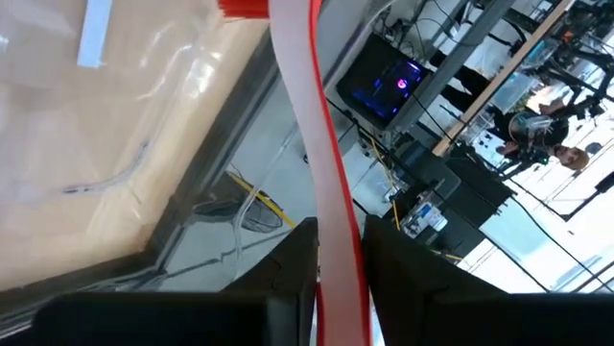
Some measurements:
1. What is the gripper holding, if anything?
A long white and red object
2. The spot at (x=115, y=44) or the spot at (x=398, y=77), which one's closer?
the spot at (x=115, y=44)
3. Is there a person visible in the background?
Yes, a person can be seen in the background.
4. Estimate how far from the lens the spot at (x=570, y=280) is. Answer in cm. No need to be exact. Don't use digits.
two hundred seventy-five centimetres
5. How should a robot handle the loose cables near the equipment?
Avoid snagging or pulling them
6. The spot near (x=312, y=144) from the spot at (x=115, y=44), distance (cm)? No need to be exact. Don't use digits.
twelve centimetres
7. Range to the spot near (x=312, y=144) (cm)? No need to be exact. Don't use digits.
ten centimetres
